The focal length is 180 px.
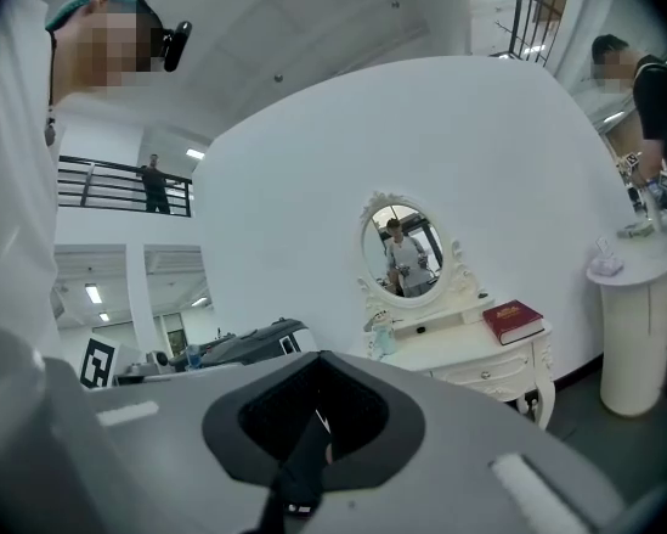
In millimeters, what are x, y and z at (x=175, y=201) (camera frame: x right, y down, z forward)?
(-2512, -1060, 2259)

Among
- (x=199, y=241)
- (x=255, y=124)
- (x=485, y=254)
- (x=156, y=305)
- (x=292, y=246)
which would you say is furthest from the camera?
(x=156, y=305)

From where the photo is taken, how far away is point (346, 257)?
1186mm

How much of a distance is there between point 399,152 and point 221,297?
2186mm

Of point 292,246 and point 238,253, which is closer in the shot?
point 292,246

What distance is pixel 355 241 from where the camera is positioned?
1.165m

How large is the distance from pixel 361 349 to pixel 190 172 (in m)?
6.230

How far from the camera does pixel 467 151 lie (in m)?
0.829

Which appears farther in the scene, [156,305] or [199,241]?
[156,305]

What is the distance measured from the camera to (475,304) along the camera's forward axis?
31.15 inches

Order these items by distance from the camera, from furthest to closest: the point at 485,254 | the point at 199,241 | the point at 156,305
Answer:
the point at 156,305 > the point at 199,241 > the point at 485,254

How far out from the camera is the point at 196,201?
2202 mm

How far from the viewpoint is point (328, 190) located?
122.4cm

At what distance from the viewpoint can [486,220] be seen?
0.819 metres

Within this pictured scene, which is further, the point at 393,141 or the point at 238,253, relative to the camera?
the point at 238,253

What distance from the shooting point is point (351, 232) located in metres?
1.164

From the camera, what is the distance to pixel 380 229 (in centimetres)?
112.7

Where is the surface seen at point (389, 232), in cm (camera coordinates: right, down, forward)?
(34.7, -21.0, 111.0)

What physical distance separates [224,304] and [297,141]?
1.835m

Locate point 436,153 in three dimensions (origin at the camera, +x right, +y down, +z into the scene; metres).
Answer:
(0.612, -0.657, 0.908)

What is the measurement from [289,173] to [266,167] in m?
0.313

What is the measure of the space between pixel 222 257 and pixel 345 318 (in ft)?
4.992

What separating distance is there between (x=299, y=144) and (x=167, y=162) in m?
5.068
